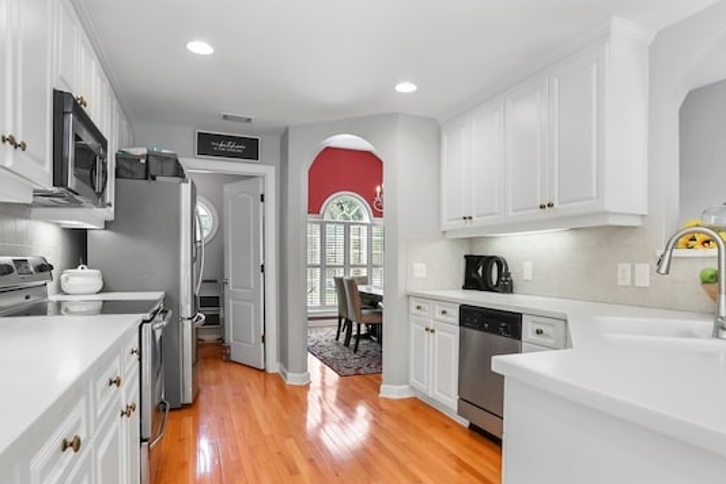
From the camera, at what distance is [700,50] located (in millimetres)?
2091

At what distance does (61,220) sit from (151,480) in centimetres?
154

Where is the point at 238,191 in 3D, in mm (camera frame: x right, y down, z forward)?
(-1356, -557, 4748)

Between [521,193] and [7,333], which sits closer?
[7,333]

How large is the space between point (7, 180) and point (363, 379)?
3254mm

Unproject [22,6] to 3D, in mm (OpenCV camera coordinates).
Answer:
(-1140, -791, 1483)

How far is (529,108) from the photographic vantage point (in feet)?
9.03

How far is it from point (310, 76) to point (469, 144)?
4.34 feet

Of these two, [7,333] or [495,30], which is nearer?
[7,333]

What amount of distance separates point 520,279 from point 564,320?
3.70 feet

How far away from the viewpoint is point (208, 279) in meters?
6.13

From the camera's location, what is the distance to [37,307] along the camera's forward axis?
6.91 feet

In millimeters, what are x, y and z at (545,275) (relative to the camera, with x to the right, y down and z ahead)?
(1321, 241, 3040)

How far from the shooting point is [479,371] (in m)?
2.76

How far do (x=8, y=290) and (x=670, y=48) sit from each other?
3418 mm

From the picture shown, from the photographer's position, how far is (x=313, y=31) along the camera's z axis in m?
2.41

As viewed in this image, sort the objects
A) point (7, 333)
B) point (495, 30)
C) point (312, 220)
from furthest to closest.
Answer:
point (312, 220) → point (495, 30) → point (7, 333)

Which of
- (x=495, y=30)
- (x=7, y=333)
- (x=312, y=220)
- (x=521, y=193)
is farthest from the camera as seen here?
(x=312, y=220)

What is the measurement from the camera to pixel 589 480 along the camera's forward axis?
2.67 feet

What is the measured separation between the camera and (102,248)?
317 cm

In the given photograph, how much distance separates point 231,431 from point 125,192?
6.30 ft

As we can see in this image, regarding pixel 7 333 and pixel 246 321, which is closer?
pixel 7 333

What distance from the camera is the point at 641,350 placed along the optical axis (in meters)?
1.17
